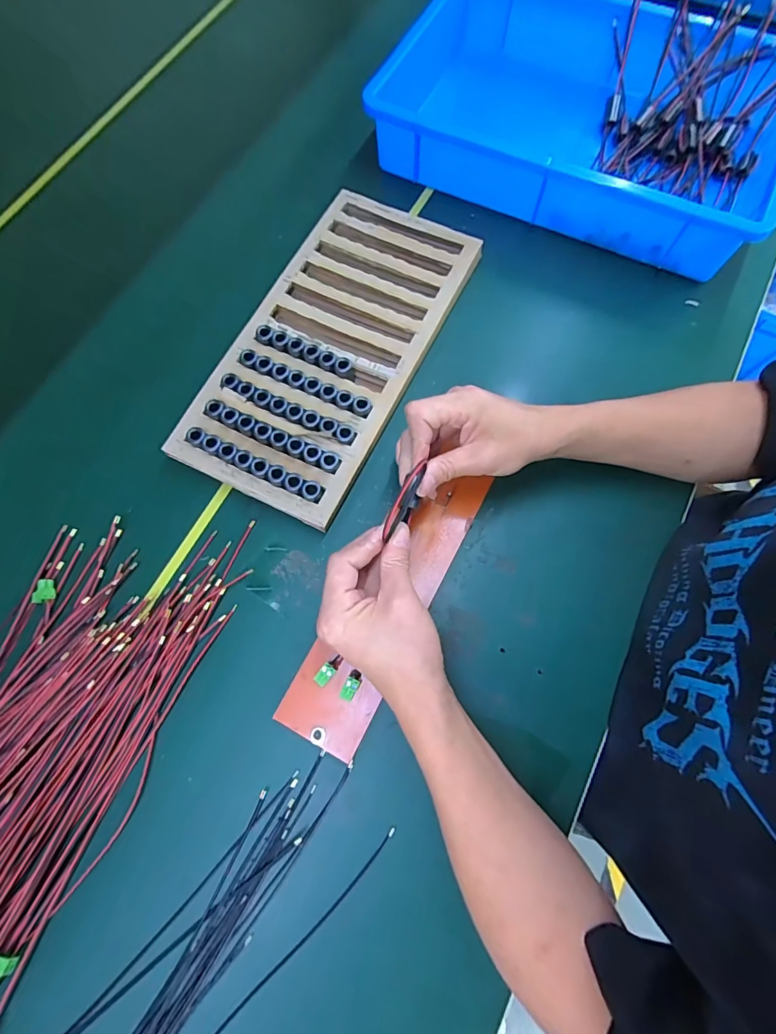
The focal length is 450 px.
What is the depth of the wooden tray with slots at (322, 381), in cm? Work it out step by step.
Endpoints: (411, 212), (246, 496)
Real span ≈ 33.8 cm
Span in the image = √((411 − 246)² + (496 − 212)²) = 328 px
Depth = focal length × real span / span in the image = 450 × 33.8 / 328 = 46.4 cm
